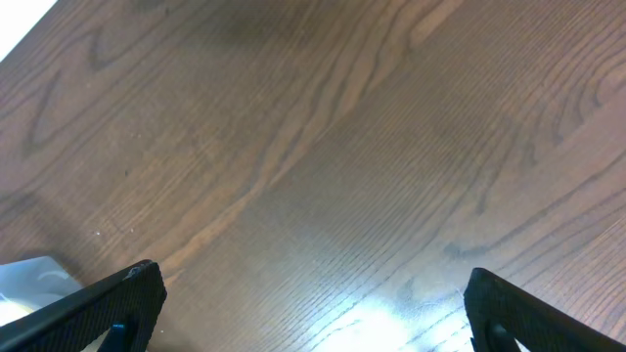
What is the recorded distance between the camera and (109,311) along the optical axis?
73 millimetres

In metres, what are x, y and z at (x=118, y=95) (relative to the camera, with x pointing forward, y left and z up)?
(0.379, 0.230, 0.096)

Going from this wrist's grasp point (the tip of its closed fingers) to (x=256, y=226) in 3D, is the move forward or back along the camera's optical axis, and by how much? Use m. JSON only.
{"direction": "forward", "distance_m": 0.269}

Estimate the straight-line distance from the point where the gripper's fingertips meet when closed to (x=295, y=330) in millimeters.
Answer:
301

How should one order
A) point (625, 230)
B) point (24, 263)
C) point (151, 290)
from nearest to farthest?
point (151, 290)
point (625, 230)
point (24, 263)

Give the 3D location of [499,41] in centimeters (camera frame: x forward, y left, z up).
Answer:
(34.0, -20.5, 14.4)

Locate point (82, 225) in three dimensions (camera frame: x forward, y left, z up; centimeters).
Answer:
(38.4, 27.8, -6.2)

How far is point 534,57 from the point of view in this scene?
0.337 meters

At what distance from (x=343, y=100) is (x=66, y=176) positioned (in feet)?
1.146

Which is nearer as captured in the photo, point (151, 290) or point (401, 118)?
point (151, 290)

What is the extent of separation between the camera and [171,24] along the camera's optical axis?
1.223ft

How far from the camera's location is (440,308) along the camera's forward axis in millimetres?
345

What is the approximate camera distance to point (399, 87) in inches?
13.76

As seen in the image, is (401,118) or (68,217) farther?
(68,217)

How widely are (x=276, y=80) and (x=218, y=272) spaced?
23.1cm

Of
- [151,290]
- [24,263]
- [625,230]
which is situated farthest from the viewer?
[24,263]

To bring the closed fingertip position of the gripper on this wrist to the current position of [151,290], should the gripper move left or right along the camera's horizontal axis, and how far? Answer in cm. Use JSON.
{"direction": "left", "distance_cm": 4.6}

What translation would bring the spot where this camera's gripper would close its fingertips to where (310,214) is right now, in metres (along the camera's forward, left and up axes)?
(0.264, -0.001, -0.010)

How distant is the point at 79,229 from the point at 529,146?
1.732ft

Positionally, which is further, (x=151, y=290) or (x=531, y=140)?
(x=531, y=140)

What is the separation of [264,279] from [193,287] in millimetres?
87

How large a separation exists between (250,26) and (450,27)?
223mm

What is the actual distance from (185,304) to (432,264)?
28.8cm

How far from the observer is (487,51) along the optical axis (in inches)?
13.43

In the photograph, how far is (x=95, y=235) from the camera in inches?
15.05

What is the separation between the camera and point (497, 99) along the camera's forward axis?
340 mm

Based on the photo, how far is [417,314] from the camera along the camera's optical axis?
0.348 m
